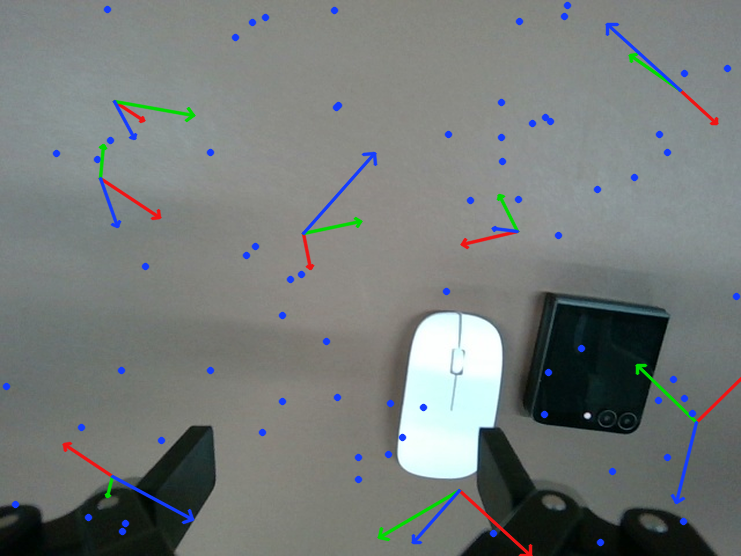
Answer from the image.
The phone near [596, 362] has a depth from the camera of 276 millimetres.
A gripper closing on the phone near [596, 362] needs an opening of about 75 millimetres.
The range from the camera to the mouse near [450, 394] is 269 millimetres.
